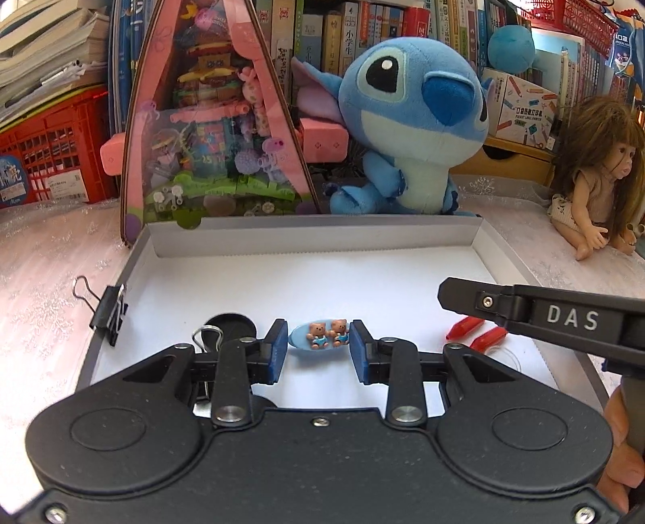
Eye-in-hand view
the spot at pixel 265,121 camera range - 0.204 metres
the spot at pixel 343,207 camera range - 0.240 metres
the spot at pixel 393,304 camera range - 0.209 metres
